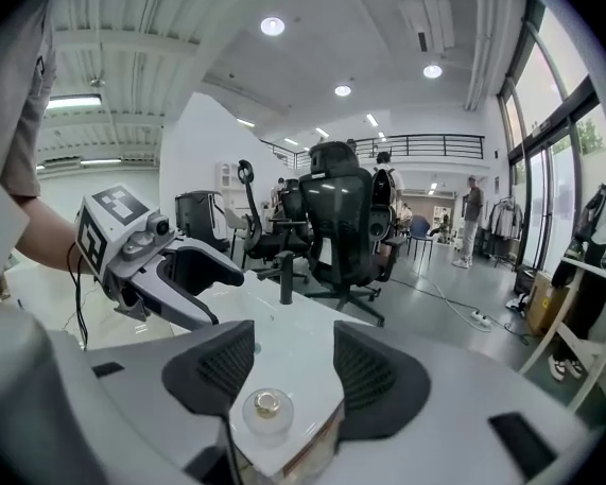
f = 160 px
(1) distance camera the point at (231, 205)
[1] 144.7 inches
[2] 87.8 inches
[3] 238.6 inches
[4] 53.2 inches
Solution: 1
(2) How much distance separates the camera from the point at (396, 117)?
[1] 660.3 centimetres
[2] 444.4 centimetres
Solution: 2
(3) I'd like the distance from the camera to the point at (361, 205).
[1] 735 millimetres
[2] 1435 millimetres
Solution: 1
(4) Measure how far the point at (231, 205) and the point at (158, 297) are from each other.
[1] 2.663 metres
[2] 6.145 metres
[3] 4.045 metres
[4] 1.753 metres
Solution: 3
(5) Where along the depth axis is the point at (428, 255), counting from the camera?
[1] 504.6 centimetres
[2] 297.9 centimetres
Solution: 2
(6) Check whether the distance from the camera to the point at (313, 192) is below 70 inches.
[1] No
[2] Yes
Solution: 2
